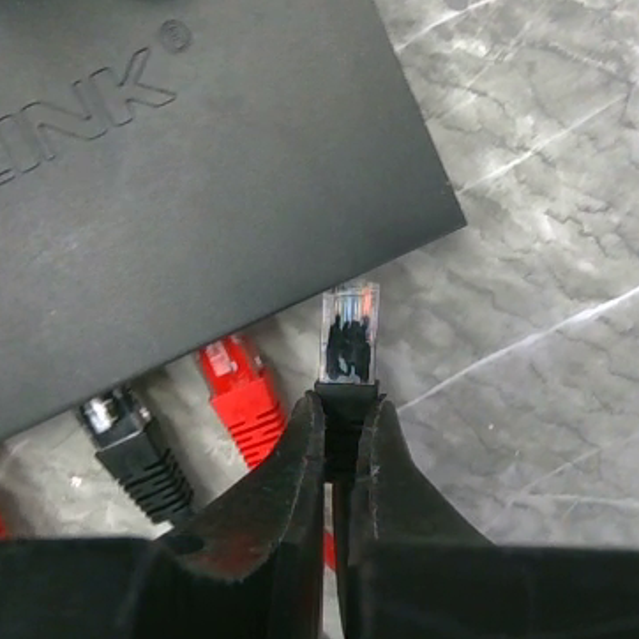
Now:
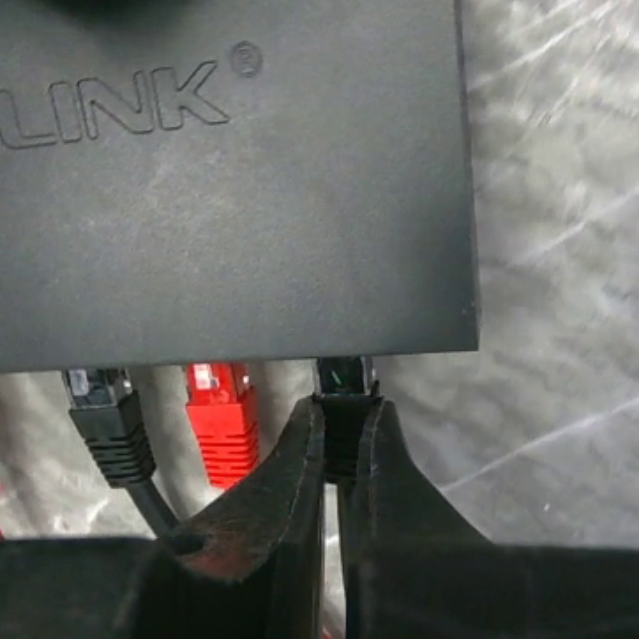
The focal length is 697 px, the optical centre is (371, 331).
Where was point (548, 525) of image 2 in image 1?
[491, 445]
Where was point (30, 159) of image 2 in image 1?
moved
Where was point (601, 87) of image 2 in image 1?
[549, 31]
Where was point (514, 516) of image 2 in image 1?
[460, 437]
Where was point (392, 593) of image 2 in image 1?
on the gripper
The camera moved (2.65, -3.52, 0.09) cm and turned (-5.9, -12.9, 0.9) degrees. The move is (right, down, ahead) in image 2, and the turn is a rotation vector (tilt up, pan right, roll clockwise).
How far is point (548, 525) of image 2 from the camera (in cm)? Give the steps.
Match in image 1: (491, 445)
Lens distortion: small
With the camera's turn undone = (491, 445) rotated by (5.9, 12.9, -0.9) degrees = (661, 374)
Parallax in y = 374 - 525 = -151 px
Pixels from centre = 374 - 331 = 43 px
Depth = (focal length * move down - pixels from centre * move ahead) / parallax = (697 * (-3.52) - 43 * 0.09) / (-151) = (-2453.44 - 3.87) / (-151) = -2457.31 / (-151) = 16.3 cm
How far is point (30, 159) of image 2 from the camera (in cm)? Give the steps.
Match in image 1: it moved, so can't triangulate
Estimated depth ≈ 12.6 cm
